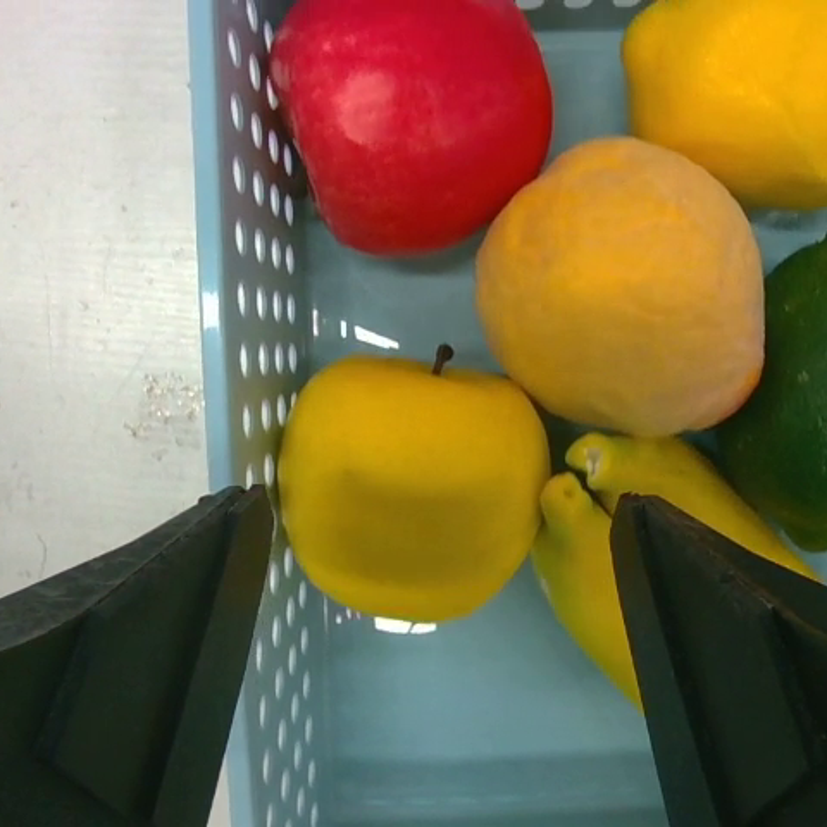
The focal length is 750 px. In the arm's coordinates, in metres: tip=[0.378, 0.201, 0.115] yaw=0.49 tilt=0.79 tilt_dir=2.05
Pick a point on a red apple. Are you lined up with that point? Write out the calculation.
Red apple: pixel (410, 78)
Spot straight below the gripper: (438, 478)
Error right in the image: about -0.006 m
Error up in the image: about 0.094 m
Image right, in the arm's axes = (cos(yaw), sin(yaw)) = (cos(0.49), sin(0.49)) = (0.882, 0.471)
Image up, in the arm's axes = (-sin(yaw), cos(yaw)) = (-0.471, 0.882)
Move = error right * image right + error up * image up = -0.006 * (0.882, 0.471) + 0.094 * (-0.471, 0.882) = (-0.050, 0.080) m
Target = tip + move = (0.378, 0.201) + (-0.050, 0.080) = (0.328, 0.281) m
Distance to move = sqrt((-0.050)^2 + 0.080^2) = 0.094 m
Lined up (within 0.02 m)? 0.094 >= 0.02, so no
